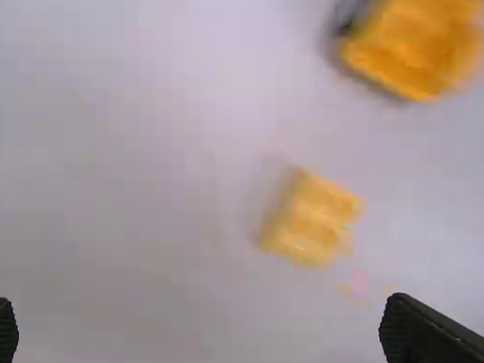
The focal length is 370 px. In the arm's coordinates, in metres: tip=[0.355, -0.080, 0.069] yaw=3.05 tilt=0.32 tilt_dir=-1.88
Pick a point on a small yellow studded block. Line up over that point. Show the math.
Small yellow studded block: pixel (306, 226)
Where the gripper would land: (181, 220)
Error right in the image ~ 0.062 m
Error up in the image ~ -0.001 m
Image right, in the arm's axes = (cos(yaw), sin(yaw)) = (cos(3.05), sin(3.05)) = (-0.996, 0.091)
Image up, in the arm's axes = (-sin(yaw), cos(yaw)) = (-0.091, -0.996)
Move = error right * image right + error up * image up = 0.062 * (-0.996, 0.091) + (-0.001) * (-0.091, -0.996) = (-0.062, 0.007) m
New position = tip + move = (0.355, -0.080) + (-0.062, 0.007) = (0.293, -0.073) m
Length of the move = sqrt((-0.062)**2 + 0.007**2) = 0.062 m
Lined up already (within 0.02 m)? 0.062 >= 0.02, so no
